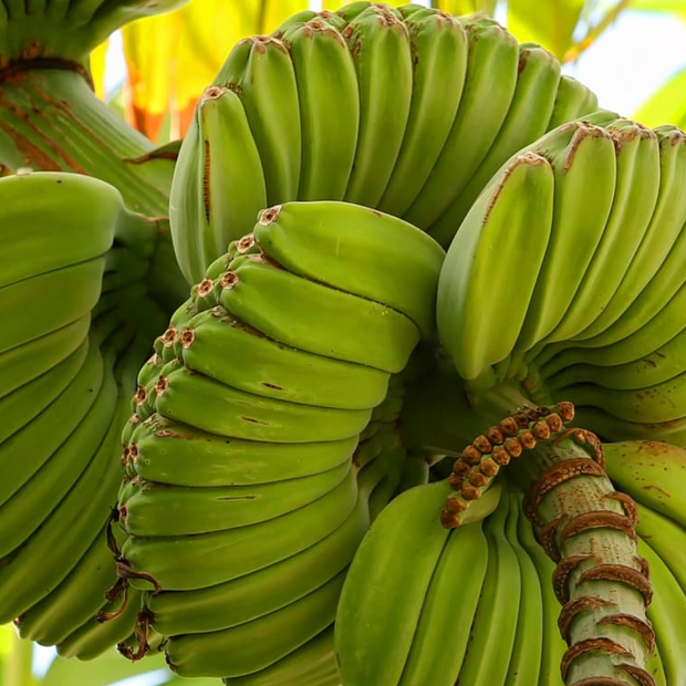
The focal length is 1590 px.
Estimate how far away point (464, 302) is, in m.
1.12
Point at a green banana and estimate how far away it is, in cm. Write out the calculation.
Position in the image: (246, 540)
Endpoints: (131, 580), (352, 509)
Span in pixels = √((352 − 131)² + (580 − 509)²) = 232 px
Real span ≈ 16.4 cm
Depth = focal length × real span ÷ span in pixels = 1590 × 16.4 ÷ 232 = 112.4 cm
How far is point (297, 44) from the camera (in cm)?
124.8
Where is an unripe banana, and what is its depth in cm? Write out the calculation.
Position in the image: (355, 255)
Endpoints: (260, 217), (435, 286)
Span in pixels = √((435 − 260)² + (286 − 217)²) = 188 px
Real span ≈ 13.4 cm
Depth = focal length × real span ÷ span in pixels = 1590 × 13.4 ÷ 188 = 113.3 cm
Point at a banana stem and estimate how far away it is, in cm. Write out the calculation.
Position in the image: (590, 561)
Endpoints: (559, 437), (623, 685)
Span in pixels = √((623 − 559)² + (685 − 437)²) = 256 px
Real span ≈ 17.1 cm
Depth = focal length × real span ÷ span in pixels = 1590 × 17.1 ÷ 256 = 106.2 cm
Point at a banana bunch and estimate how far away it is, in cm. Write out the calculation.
Position in the image: (272, 437)
Endpoints: (196, 673), (349, 205)
Span in pixels = √((349 − 196)² + (673 − 205)²) = 492 px
Real span ≈ 34.9 cm
Depth = focal length × real span ÷ span in pixels = 1590 × 34.9 ÷ 492 = 112.8 cm
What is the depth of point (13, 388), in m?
1.29
